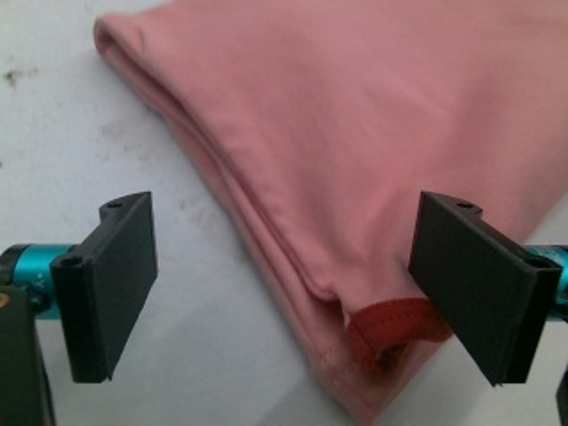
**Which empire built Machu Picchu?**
The Inca Empire built Machu Picchu in the 15th century.

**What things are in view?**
Folded pink cloth with red trim, black gripper jaws

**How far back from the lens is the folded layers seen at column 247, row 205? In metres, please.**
roughly 0.11 m

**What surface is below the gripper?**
A pale, smudged flat surface

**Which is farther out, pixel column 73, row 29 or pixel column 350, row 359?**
pixel column 73, row 29

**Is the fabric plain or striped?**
Plain

